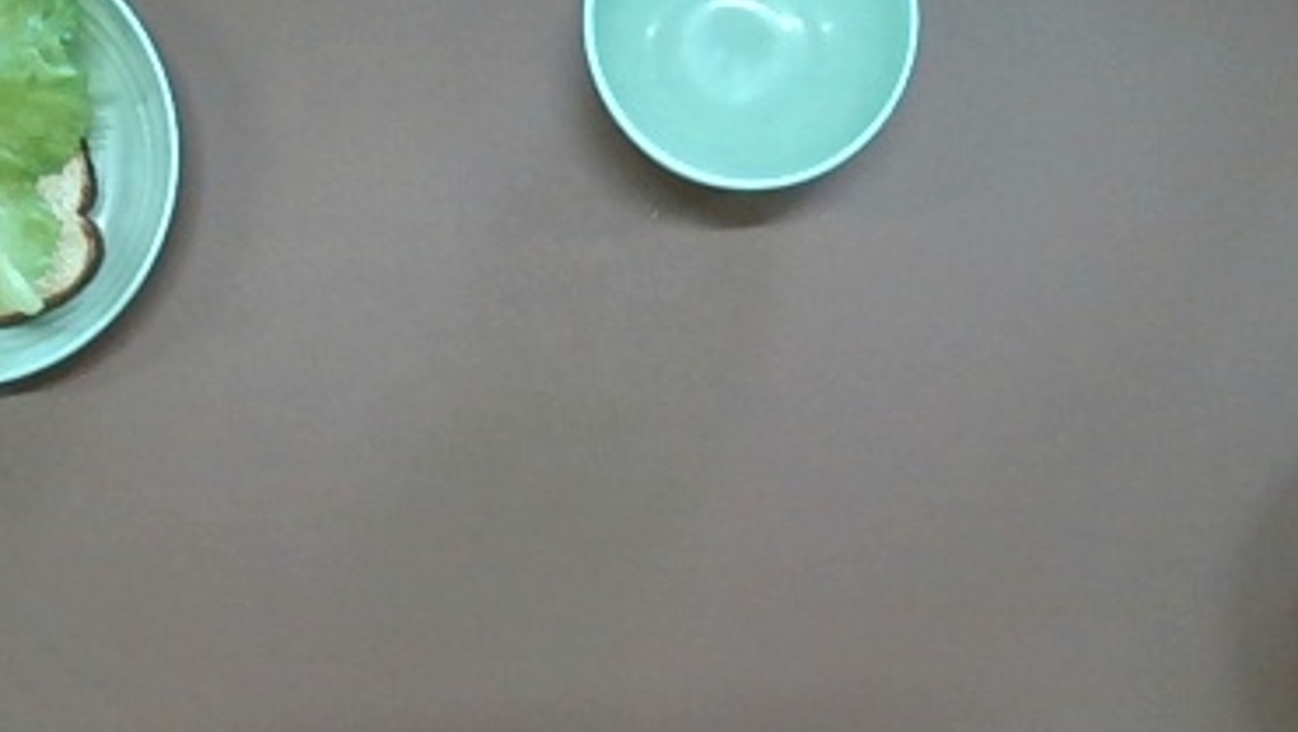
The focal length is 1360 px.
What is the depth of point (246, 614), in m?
0.61
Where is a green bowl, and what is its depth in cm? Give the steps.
Position in the image: (753, 5)
Opposite edges: (586, 19), (918, 19)
Span in the image = 918 - 586 = 332 px
Real span ≈ 13.5 cm
Distance = focal length * real span / span in the image = 1360 * 13.5 / 332 = 55.3 cm
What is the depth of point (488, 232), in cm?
60.1
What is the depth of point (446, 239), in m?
0.60
